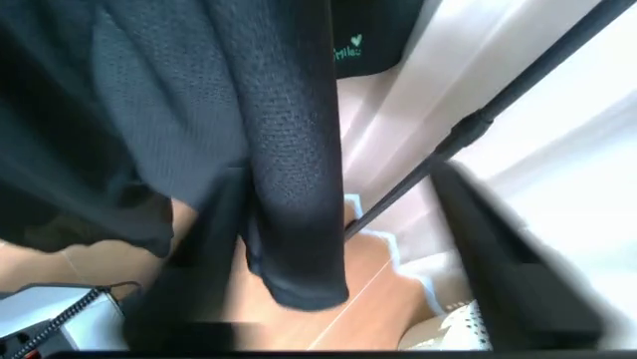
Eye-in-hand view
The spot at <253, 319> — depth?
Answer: 99.7 centimeters.
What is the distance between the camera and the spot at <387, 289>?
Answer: 115.0 centimeters.
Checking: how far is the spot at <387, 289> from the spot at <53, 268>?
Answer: 104.0 centimeters.
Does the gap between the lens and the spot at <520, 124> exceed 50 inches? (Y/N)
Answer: N.
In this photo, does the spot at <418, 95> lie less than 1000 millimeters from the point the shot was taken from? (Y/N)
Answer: Y.
